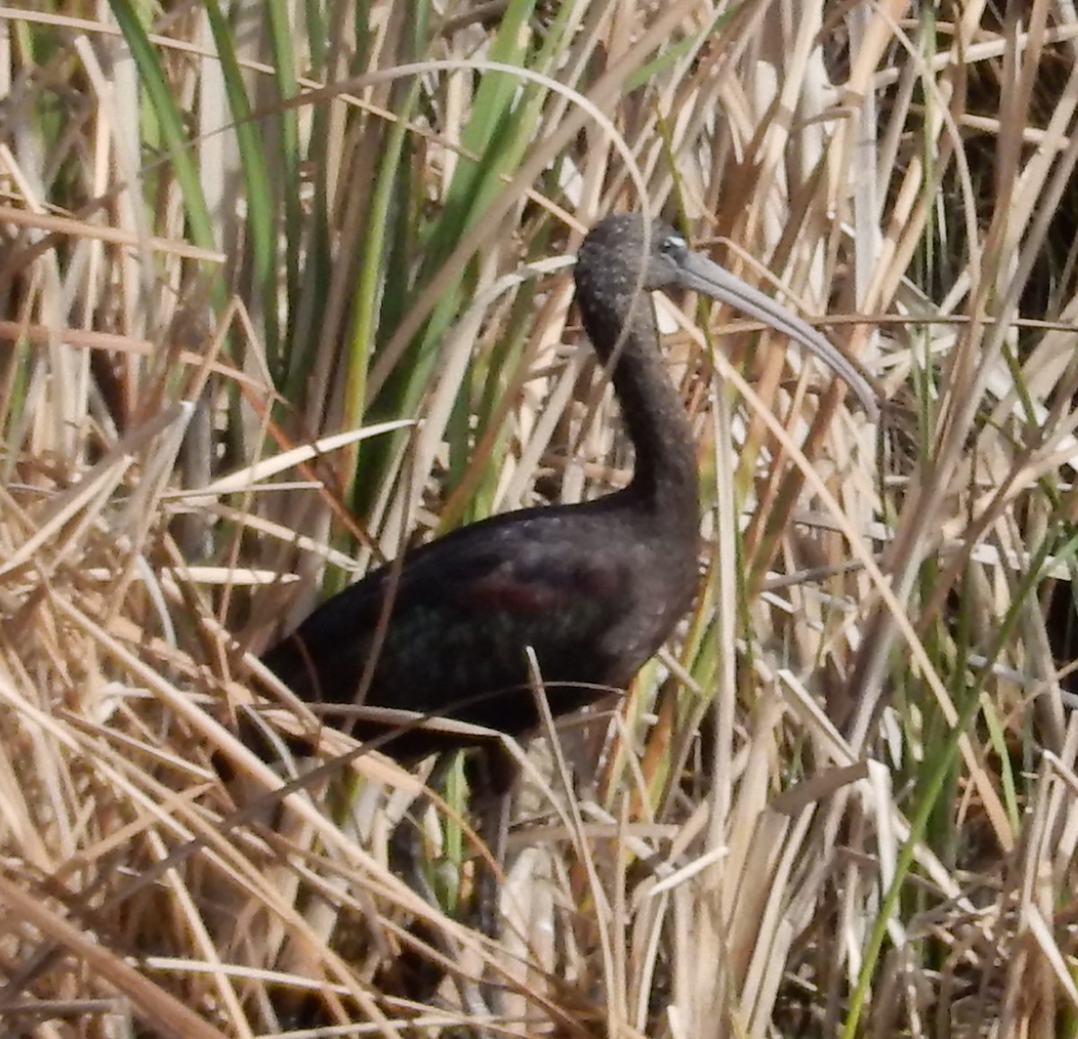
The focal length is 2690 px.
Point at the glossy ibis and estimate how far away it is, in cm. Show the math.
Location: (548, 550)
Endpoints: (384, 749), (750, 288)
Apparent span = √((750 - 384)² + (749 - 288)²) = 589 px
True span ≈ 31.0 cm
Depth = focal length · true span / apparent span = 2690 · 31.0 / 589 = 141.6 cm
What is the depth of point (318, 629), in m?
1.400
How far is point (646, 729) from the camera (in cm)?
146.0
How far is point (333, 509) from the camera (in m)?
1.364
